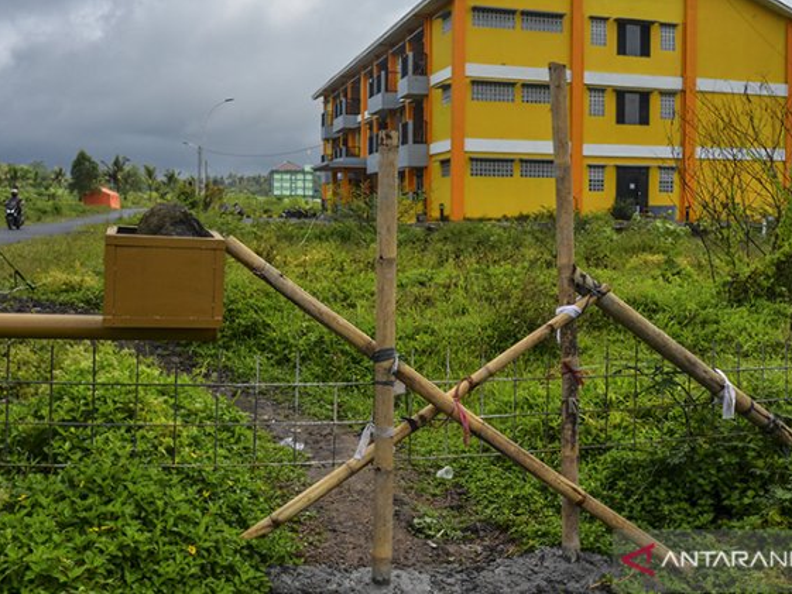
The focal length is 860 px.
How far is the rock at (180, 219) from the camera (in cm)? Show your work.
Edges: (136, 228), (210, 231)
Actual span ≈ 31.5 cm
Span in pixels = √((210 − 136)² + (231 − 228)²) = 74 px
Depth = focal length × actual span ÷ span in pixels = 860 × 31.5 ÷ 74 = 366.1 cm
